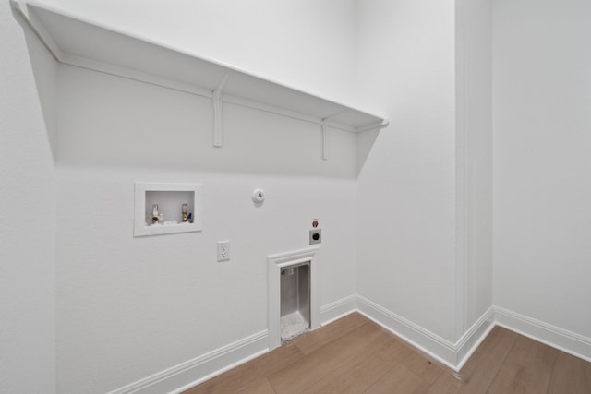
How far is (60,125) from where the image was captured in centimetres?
95

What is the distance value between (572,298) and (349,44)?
287 cm

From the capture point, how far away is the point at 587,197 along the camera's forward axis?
139 centimetres

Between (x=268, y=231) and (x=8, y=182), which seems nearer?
(x=8, y=182)

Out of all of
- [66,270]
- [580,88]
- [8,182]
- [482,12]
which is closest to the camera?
[8,182]

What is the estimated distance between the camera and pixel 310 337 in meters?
1.63

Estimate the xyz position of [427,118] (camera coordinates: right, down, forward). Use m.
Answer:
(1.00, -0.60, 1.50)

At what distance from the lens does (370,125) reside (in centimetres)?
190

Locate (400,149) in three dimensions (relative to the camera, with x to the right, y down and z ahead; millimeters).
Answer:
(894, -409, 1671)

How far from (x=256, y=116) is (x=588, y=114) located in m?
2.37

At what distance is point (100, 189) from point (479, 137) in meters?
2.63

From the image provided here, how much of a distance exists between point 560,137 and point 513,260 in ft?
3.44

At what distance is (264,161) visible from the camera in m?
1.52

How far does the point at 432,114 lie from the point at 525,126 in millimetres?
924

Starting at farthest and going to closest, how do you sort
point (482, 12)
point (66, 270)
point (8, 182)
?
point (482, 12) > point (66, 270) > point (8, 182)

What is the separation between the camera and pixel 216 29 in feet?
4.48

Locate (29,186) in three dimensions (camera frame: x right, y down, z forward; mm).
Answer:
(-1061, -40, 780)

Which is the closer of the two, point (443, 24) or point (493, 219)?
point (443, 24)

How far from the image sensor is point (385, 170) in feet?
5.86

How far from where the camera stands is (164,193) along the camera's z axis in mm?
1216

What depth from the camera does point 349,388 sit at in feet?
3.93

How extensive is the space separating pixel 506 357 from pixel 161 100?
9.54 feet

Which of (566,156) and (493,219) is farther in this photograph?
(493,219)
